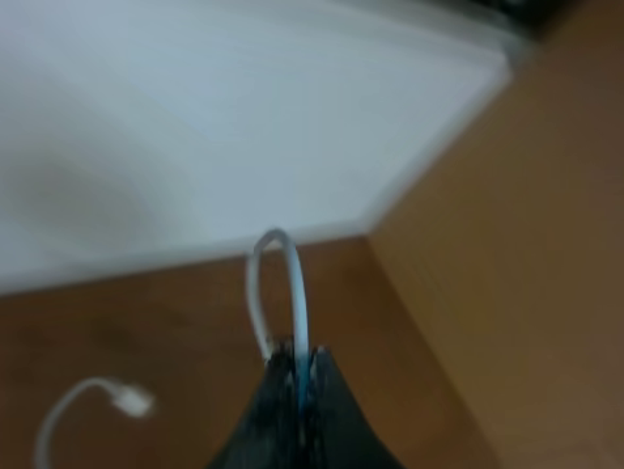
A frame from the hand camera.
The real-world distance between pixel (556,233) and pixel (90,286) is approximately 566mm.
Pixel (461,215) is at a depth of 621mm.
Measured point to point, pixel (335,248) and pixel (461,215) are 217mm apart.
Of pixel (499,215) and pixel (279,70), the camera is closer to pixel (279,70).
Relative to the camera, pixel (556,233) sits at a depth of 526mm.
